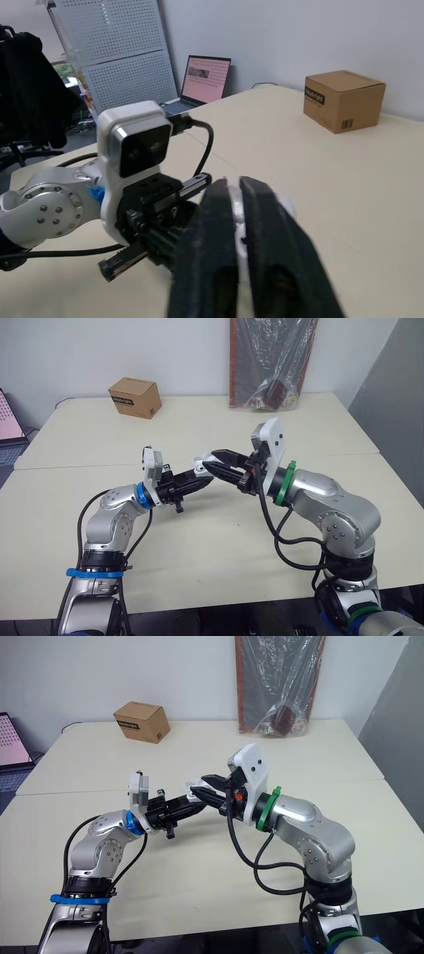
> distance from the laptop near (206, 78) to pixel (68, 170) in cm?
100.9
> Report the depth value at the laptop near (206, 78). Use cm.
117.5
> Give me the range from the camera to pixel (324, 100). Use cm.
54.9
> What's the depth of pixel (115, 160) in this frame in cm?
17.6
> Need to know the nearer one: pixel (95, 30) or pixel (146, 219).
pixel (146, 219)
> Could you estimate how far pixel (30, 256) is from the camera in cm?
24.0
